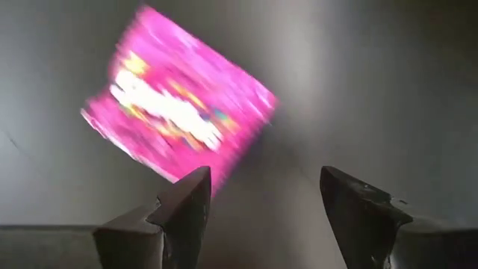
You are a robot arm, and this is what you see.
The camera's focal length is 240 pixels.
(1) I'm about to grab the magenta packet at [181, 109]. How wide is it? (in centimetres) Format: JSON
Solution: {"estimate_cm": 8.6}
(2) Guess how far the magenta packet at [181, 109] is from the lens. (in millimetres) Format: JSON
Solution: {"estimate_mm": 129}
